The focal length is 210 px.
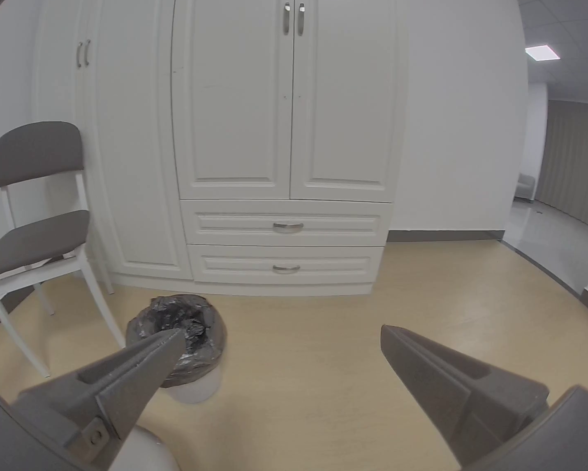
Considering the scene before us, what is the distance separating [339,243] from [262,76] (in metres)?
0.65

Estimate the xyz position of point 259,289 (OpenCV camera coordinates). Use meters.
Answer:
(-0.147, 0.235, 0.901)

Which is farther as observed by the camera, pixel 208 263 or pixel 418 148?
pixel 418 148

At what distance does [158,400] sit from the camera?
45.2cm

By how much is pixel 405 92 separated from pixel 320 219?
54.1 centimetres

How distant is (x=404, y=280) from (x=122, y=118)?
1.46 metres

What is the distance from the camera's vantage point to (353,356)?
669 mm

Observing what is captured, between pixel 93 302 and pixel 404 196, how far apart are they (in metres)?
1.90

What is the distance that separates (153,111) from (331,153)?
0.62 metres

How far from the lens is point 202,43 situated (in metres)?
0.48

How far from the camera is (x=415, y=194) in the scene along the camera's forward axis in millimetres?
1355

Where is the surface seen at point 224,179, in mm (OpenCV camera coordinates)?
(-236, -190, 688)

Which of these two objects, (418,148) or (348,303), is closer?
(348,303)

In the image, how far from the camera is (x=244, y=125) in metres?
0.62

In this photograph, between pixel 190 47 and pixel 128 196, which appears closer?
pixel 190 47

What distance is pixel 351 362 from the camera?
2.120 feet

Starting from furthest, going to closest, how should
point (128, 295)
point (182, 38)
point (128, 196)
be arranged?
point (128, 295) > point (128, 196) > point (182, 38)

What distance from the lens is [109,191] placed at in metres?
0.66

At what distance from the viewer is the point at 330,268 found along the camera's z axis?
871mm

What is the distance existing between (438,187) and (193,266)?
5.282 ft

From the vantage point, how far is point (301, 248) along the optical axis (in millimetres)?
819

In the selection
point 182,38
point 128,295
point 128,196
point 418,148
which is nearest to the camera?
point 182,38

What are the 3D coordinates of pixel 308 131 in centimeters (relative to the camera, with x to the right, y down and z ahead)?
(4.9, -33.3, 63.9)
